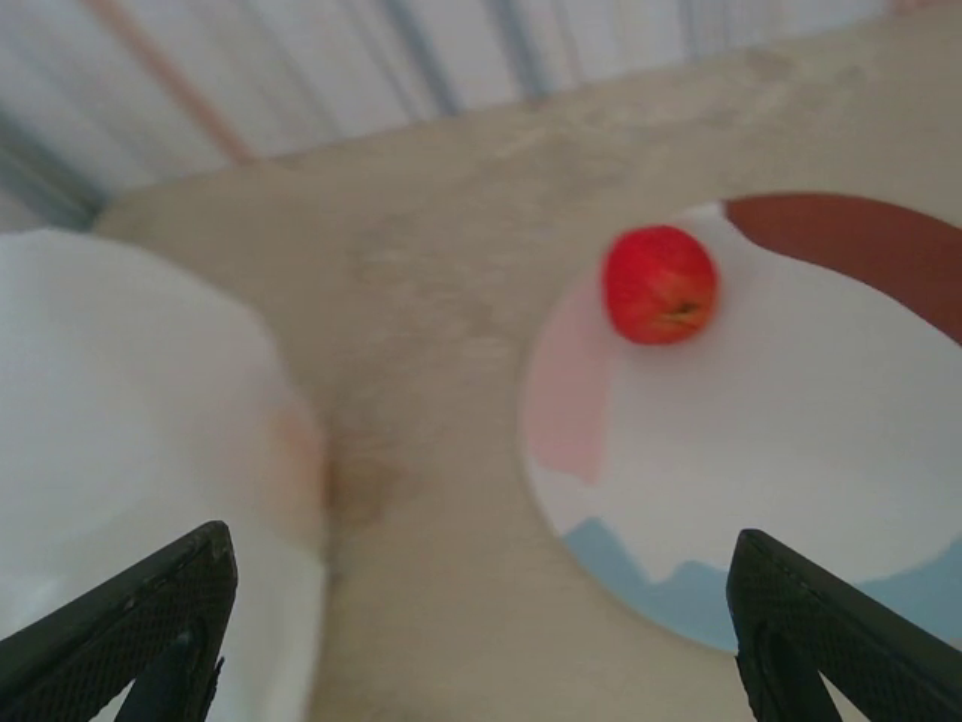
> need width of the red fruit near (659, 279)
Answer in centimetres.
5.5 cm
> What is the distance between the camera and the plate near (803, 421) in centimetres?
28.6 cm
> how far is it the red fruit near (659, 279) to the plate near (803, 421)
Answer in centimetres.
9.8 cm
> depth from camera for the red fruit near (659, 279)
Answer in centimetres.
29.1 cm
